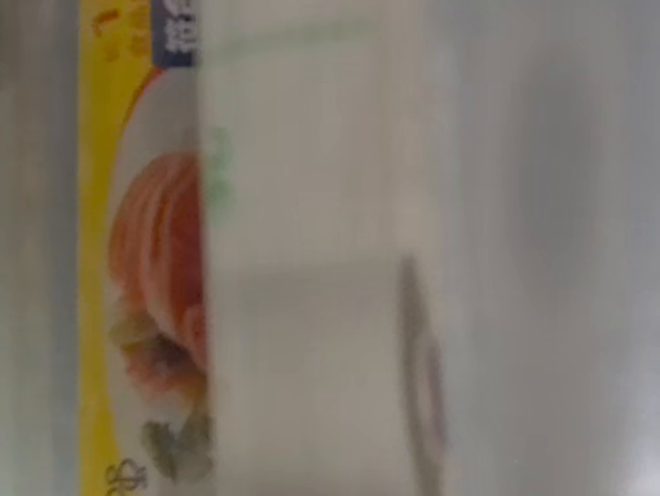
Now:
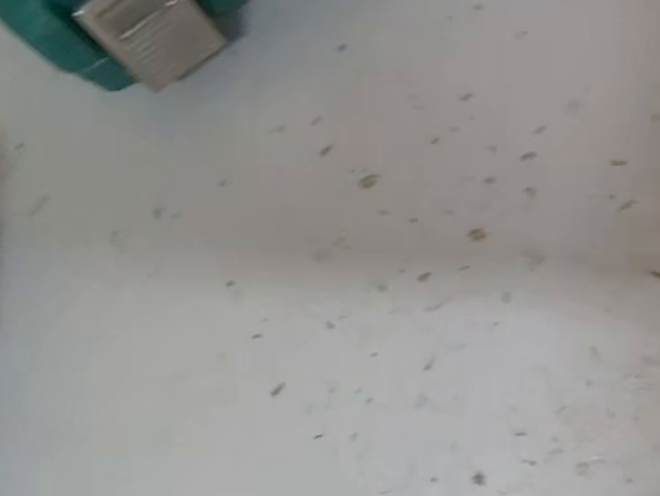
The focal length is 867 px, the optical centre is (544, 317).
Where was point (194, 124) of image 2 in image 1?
out of view
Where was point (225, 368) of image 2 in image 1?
out of view
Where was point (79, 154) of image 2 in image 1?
out of view
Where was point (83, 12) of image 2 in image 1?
out of view
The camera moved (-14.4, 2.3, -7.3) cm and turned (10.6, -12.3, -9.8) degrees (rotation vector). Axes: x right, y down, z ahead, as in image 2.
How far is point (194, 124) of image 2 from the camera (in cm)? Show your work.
Match in image 1: out of view, so can't triangulate
Depth by eye ≈ 32.6 cm
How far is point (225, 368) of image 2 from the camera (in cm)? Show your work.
Match in image 1: out of view, so can't triangulate
Depth by eye ≈ 30.8 cm
